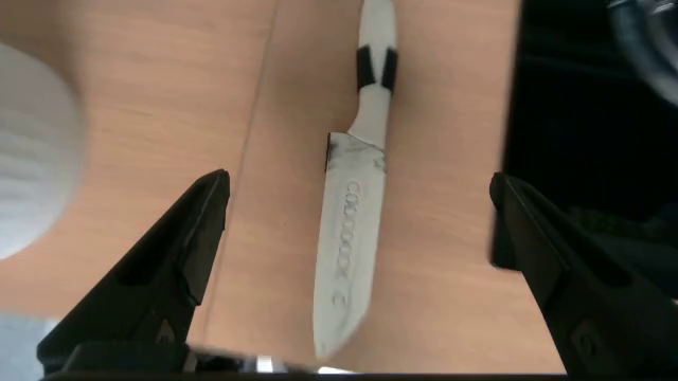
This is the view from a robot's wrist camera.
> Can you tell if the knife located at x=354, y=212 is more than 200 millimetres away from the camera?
Yes
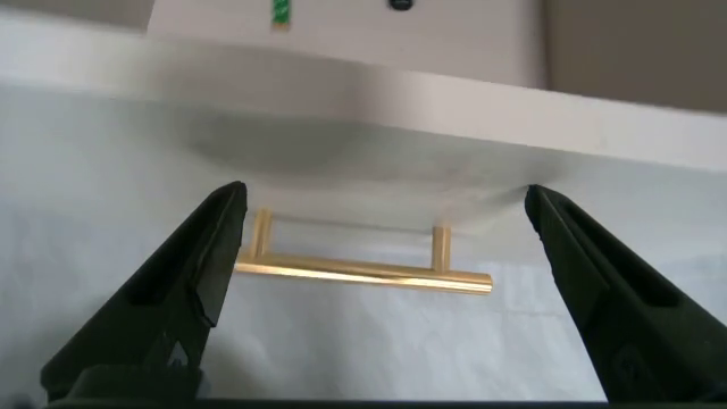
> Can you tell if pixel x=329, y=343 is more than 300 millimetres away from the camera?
Yes
